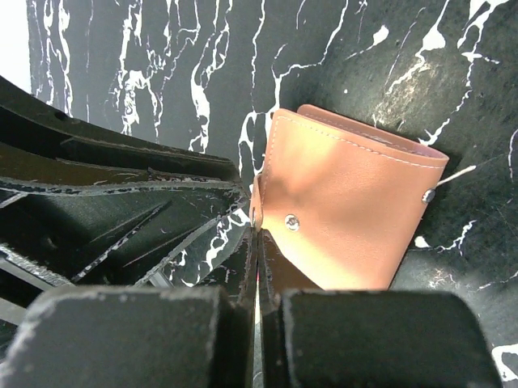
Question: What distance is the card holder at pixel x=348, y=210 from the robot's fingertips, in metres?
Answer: Looks like 0.043 m.

